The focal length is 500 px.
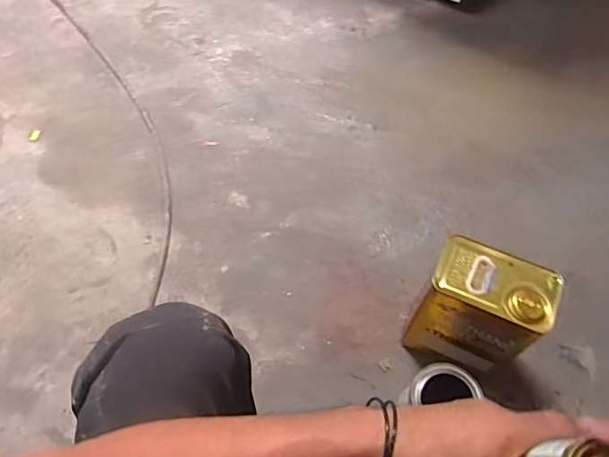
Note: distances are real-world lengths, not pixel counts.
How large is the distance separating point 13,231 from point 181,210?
13.76 inches

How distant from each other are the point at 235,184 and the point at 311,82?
34.8 centimetres

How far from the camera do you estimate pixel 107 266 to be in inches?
38.67

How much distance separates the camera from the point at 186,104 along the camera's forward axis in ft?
3.902

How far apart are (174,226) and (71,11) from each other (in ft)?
2.401

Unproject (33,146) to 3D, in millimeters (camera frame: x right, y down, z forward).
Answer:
(-621, -189, 1121)

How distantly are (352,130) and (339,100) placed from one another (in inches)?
4.01

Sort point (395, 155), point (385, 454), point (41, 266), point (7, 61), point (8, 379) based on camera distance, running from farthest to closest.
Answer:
point (7, 61)
point (395, 155)
point (41, 266)
point (8, 379)
point (385, 454)

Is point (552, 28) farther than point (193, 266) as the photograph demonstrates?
Yes

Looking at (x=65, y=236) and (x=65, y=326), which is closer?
(x=65, y=326)

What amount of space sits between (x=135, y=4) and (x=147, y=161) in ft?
1.739

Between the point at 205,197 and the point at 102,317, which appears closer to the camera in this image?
the point at 102,317

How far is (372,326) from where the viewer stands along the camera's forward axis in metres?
0.938

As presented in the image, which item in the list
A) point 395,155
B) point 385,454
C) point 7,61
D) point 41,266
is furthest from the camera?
point 7,61

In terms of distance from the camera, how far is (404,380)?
87.6cm

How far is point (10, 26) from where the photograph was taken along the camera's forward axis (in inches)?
50.65

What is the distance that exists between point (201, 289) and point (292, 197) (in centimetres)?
27.3

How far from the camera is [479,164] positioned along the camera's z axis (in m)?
1.063

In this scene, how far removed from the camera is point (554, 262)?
971mm

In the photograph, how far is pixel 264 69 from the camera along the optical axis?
4.125ft

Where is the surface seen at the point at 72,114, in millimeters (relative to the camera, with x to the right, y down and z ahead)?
(-547, -268, 1156)

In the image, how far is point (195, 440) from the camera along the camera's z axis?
33.7 cm

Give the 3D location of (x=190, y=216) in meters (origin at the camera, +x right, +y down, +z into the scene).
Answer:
(-0.240, -0.026, 1.040)
